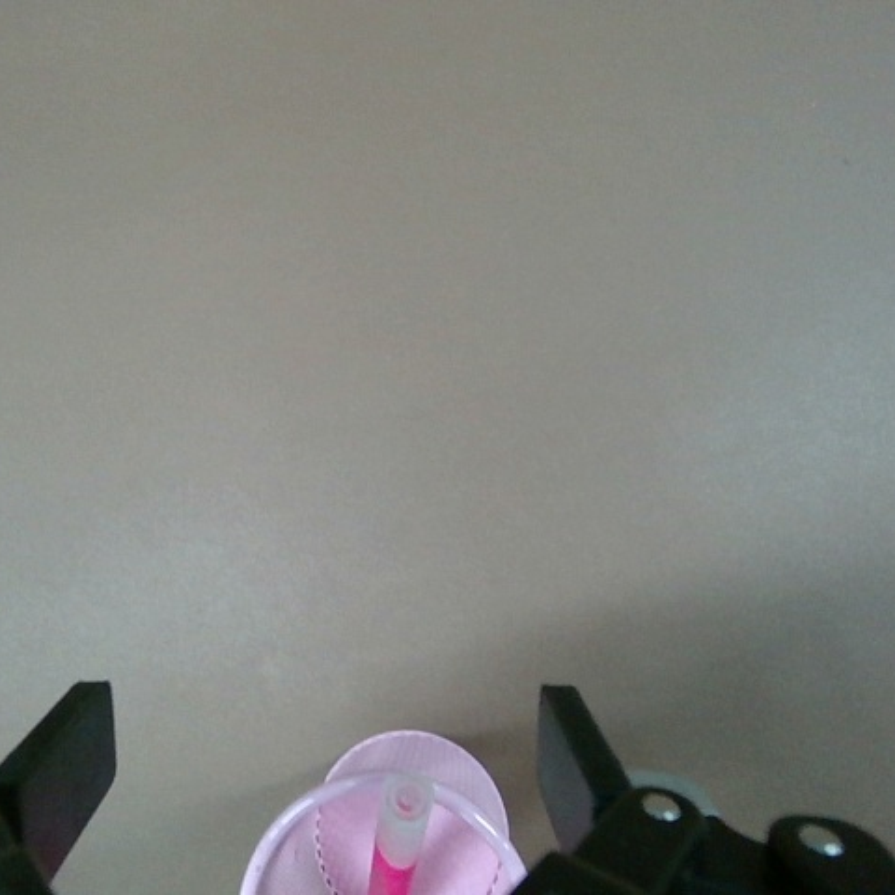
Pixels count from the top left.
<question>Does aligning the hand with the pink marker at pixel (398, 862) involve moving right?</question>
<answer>yes</answer>
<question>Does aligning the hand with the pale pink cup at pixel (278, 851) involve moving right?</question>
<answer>no</answer>
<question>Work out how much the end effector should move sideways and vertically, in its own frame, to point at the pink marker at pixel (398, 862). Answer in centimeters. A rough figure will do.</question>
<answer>2 to the right, then 7 down</answer>
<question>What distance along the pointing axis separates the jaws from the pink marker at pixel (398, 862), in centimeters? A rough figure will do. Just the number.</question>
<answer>6</answer>
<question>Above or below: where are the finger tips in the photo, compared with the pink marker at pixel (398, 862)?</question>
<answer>above</answer>
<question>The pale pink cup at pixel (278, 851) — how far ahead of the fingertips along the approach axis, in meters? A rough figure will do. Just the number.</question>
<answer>0.06</answer>
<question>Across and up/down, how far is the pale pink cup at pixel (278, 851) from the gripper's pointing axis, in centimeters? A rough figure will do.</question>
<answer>2 to the left, then 7 down</answer>
